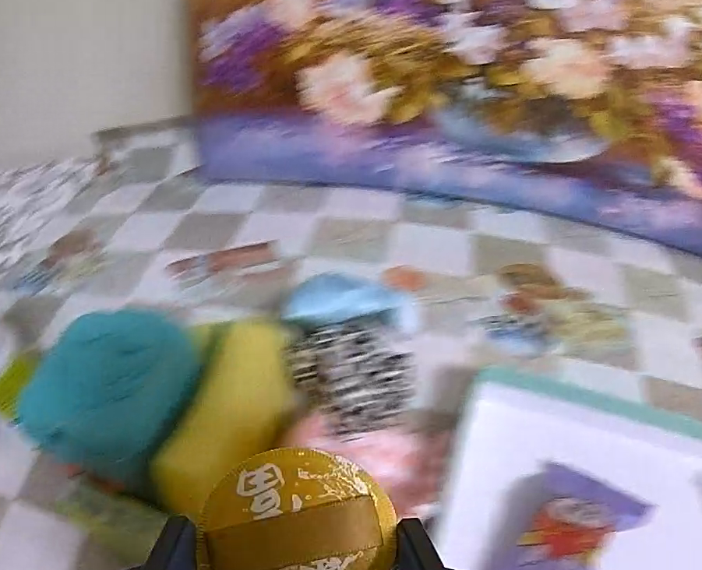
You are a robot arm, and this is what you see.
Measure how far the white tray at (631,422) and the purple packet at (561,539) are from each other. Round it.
10 cm

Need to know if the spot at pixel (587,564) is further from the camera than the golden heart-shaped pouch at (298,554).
yes

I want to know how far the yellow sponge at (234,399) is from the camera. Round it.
20 cm

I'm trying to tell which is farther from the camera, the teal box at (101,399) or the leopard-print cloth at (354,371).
the leopard-print cloth

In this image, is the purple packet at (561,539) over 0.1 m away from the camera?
yes

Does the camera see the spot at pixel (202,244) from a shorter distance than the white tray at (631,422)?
no

